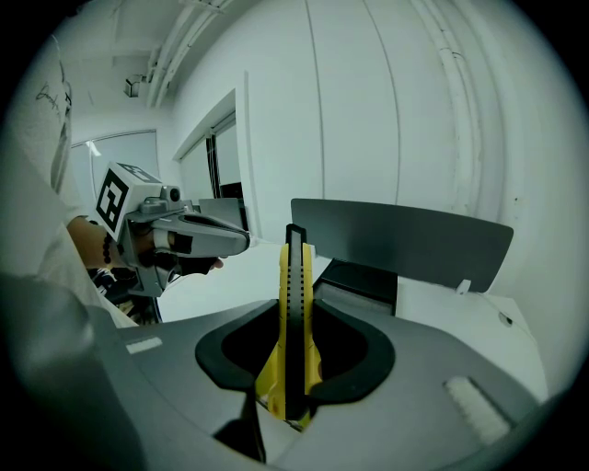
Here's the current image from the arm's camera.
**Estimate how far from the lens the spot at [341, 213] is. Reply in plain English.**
From the lens, the spot at [341, 213] is about 0.464 m away.

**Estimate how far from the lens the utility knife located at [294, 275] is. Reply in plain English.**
From the lens, the utility knife located at [294, 275] is about 0.121 m away.

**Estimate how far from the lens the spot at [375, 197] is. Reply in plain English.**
From the lens, the spot at [375, 197] is about 0.490 m away.

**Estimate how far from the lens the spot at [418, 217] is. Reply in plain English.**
From the lens, the spot at [418, 217] is about 0.323 m away.

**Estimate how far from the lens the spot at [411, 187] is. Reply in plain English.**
From the lens, the spot at [411, 187] is about 0.400 m away.

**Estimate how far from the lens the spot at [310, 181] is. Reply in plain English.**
From the lens, the spot at [310, 181] is about 0.621 m away.

